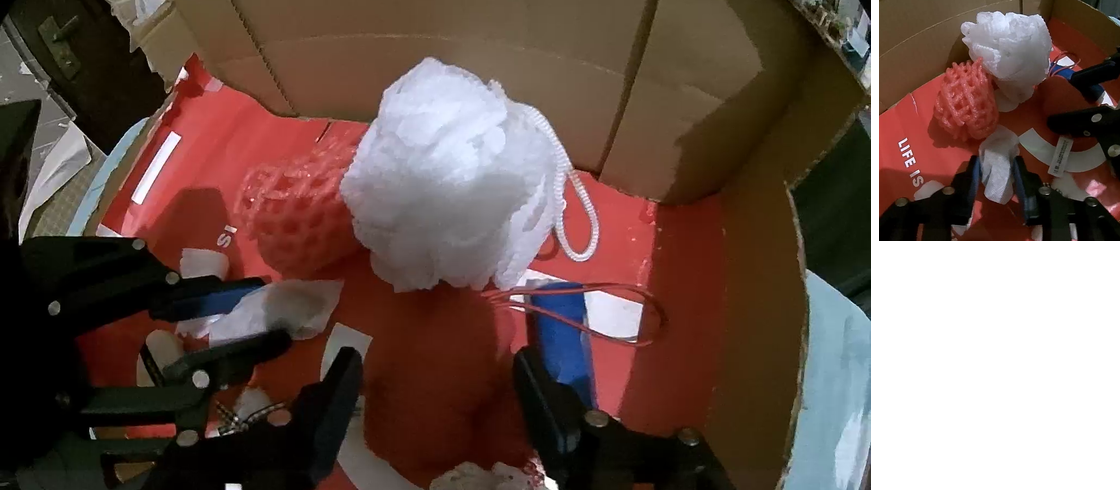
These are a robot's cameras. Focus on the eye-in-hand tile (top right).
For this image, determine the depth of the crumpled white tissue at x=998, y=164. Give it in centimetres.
11.4 cm.
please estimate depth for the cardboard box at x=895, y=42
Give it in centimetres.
11.3 cm.
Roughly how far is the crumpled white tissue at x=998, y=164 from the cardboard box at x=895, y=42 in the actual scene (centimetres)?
14.7 cm.
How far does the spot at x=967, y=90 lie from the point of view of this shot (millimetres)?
98 mm.
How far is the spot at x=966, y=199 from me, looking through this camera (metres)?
0.074 m.
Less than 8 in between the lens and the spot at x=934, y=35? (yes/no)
Yes.
